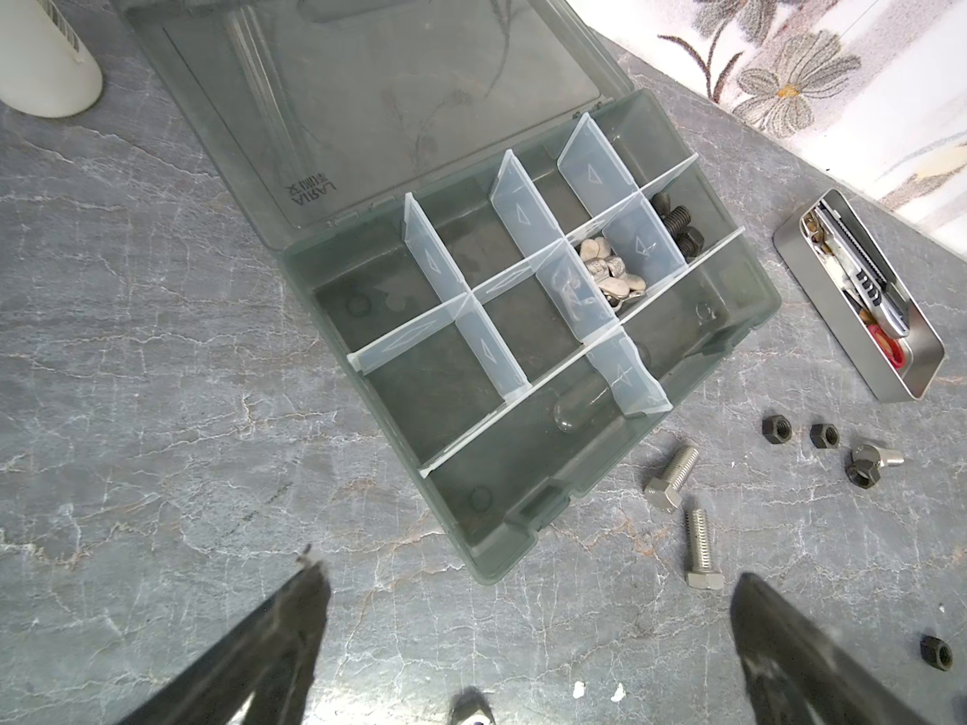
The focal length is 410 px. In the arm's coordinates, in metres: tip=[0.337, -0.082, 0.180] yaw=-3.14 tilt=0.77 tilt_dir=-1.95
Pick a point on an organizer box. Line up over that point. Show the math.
Organizer box: at (419, 388)
Spot straight below the gripper: (440, 521)
Gap right in the image ≈ -0.009 m
Gap up in the image ≈ 0.072 m
Image right, in the arm's axes = (cos(yaw), sin(yaw)) = (cos(-3.14), sin(-3.14)) = (-1.000, -0.002)
Image up, in the arm's axes = (-sin(yaw), cos(yaw)) = (0.002, -1.000)
Move = gap right * image right + gap up * image up = -0.009 * (-1.000, -0.002) + 0.072 * (0.002, -1.000) = (0.009, -0.072) m
Goal = tip + move = (0.337, -0.082) + (0.009, -0.072) = (0.346, -0.154) m
Distance to move = sqrt(0.009^2 + (-0.072)^2) = 0.073 m
Lined up before moving (within 0.02 m)? 0.073 >= 0.02, so no
